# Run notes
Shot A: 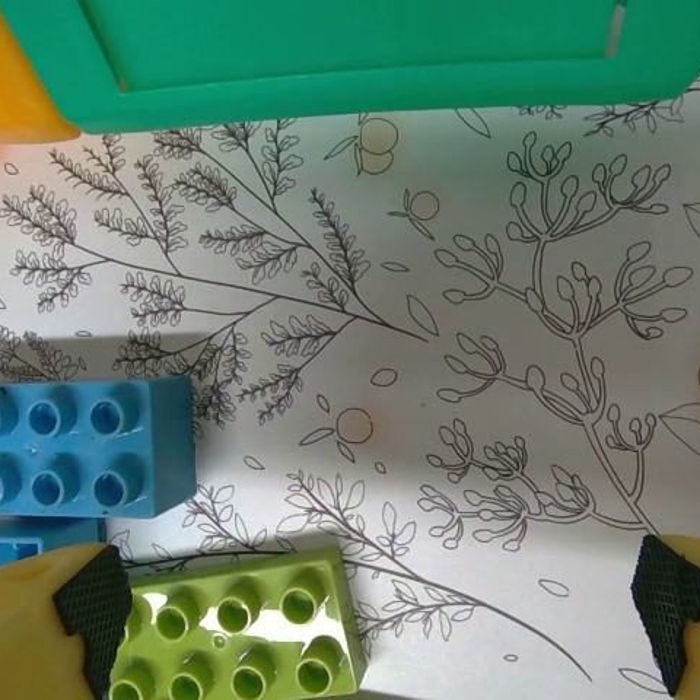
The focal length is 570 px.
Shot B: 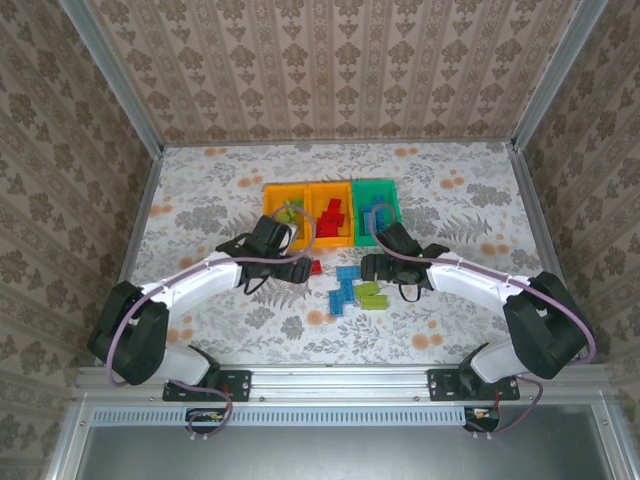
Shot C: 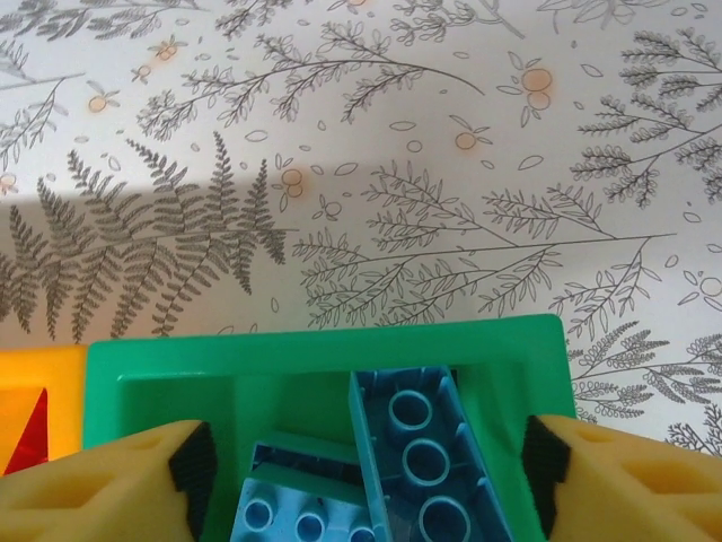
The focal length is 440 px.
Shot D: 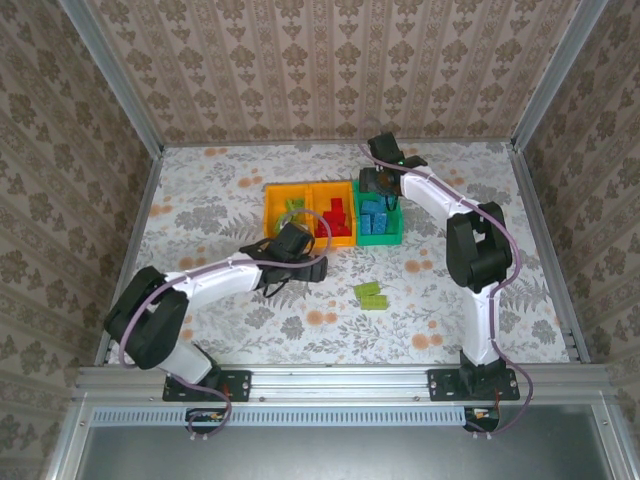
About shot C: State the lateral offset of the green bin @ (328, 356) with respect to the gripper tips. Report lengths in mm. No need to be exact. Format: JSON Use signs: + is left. {"left_mm": 10}
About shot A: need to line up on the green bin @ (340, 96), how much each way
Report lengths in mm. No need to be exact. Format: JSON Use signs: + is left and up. {"left_mm": 7, "up_mm": 70}
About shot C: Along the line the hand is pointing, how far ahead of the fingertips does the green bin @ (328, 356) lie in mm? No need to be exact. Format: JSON {"value_mm": 21}
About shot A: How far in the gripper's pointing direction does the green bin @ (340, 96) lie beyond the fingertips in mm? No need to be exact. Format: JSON {"value_mm": 46}
